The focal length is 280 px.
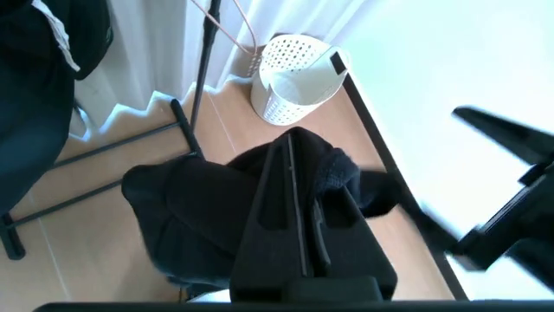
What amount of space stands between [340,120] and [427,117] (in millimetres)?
480

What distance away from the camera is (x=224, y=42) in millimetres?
1115

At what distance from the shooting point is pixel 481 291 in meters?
1.443

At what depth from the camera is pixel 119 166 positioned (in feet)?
4.015

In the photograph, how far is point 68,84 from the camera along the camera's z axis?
56.8 cm

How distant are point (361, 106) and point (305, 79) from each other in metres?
0.404

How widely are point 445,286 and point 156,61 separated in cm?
184.6

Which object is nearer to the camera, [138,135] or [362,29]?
[138,135]

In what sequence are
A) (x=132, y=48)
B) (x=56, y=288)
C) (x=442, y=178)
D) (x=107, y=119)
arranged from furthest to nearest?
(x=442, y=178), (x=107, y=119), (x=56, y=288), (x=132, y=48)

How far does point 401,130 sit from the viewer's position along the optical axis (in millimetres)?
1548

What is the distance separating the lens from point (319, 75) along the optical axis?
1494mm

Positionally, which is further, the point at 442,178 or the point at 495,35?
the point at 442,178

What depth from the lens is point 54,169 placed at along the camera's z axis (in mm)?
1136

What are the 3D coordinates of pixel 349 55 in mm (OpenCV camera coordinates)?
(440, -593, 1659)

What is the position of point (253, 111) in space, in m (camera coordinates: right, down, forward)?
(-0.114, -0.241, 1.529)

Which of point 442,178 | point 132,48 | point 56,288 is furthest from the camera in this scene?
point 442,178

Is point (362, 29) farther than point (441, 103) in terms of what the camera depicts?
Yes

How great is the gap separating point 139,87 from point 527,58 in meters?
1.433

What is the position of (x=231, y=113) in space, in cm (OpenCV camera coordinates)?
(-22.3, -22.0, 147.9)

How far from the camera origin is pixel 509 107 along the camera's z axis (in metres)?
1.097

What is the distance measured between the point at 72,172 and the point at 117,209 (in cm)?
23.7

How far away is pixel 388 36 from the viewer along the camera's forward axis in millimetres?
1417

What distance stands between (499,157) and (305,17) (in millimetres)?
1027
